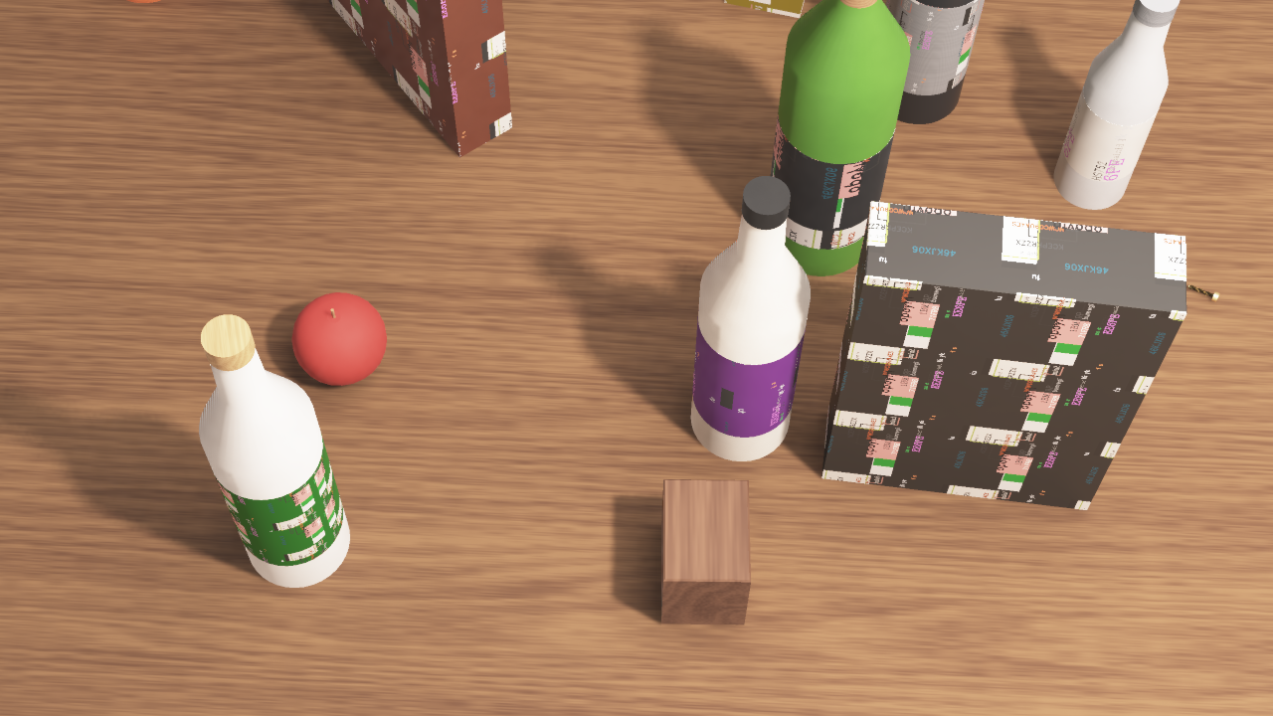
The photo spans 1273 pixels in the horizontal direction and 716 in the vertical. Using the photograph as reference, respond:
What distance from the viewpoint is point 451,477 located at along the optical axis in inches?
56.35

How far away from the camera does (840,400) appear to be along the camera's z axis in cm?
132.4

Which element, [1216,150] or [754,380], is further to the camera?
[1216,150]

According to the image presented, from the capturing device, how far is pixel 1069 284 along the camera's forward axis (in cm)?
118.1

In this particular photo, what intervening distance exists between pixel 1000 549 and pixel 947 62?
15.78 inches

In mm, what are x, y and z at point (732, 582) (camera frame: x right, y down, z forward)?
(66, 155, 1305)

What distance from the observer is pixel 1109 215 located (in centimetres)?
155.5

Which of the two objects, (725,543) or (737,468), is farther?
(737,468)

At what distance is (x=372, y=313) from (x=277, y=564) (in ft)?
0.686

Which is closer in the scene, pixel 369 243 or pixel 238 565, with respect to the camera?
pixel 238 565

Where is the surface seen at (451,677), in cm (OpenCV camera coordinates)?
(-13.3, 22.9, 135.3)

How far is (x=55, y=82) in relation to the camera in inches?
63.50

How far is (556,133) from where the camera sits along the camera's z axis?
1590 millimetres

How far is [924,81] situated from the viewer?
154.7 centimetres

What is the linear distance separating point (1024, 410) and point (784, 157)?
0.886 feet

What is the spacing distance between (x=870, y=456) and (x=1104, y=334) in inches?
9.52

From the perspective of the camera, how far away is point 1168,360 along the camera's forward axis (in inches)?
58.55
